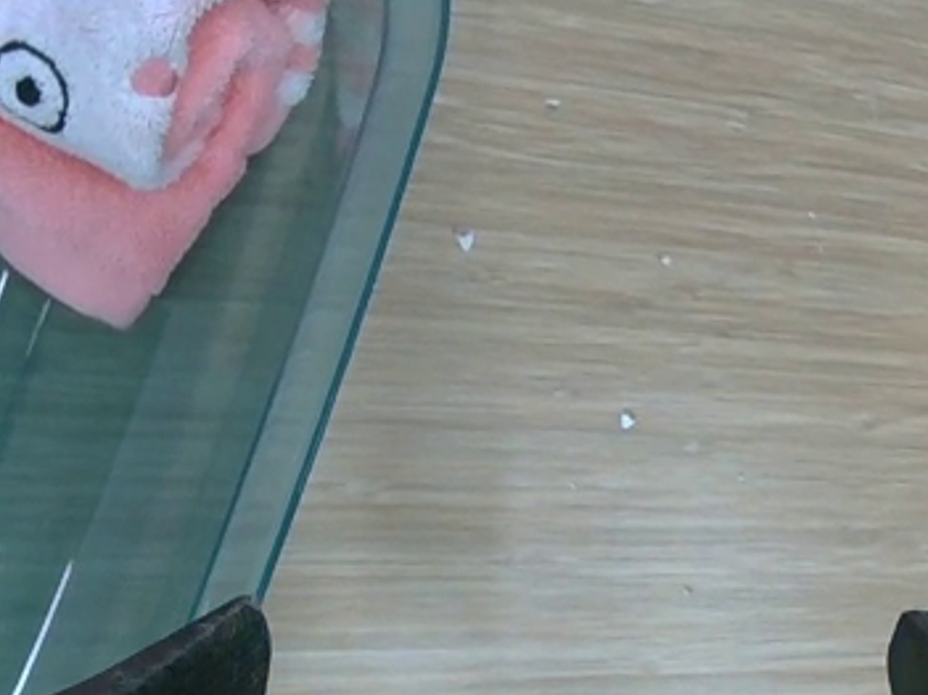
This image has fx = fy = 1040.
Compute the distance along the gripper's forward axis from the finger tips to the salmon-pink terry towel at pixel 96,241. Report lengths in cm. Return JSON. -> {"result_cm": 14.0}
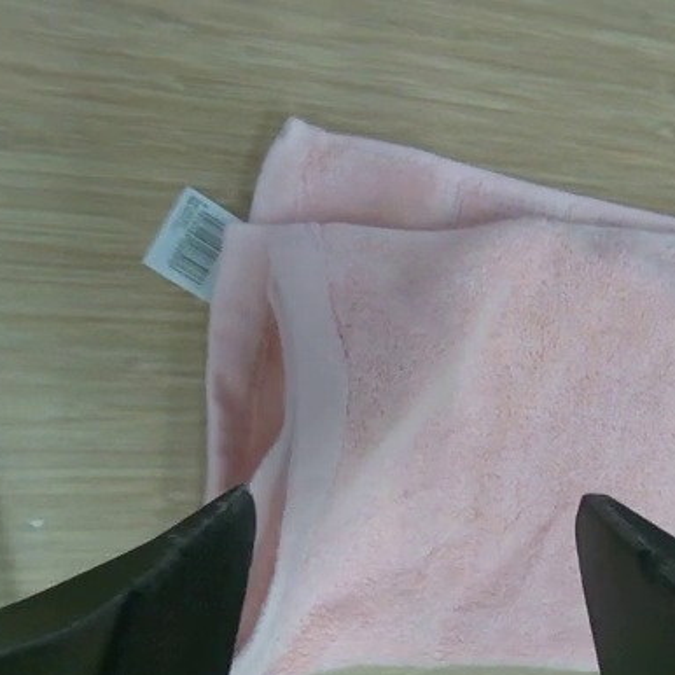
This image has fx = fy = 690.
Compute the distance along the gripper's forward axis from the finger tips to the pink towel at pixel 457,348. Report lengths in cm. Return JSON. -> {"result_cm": 10.5}
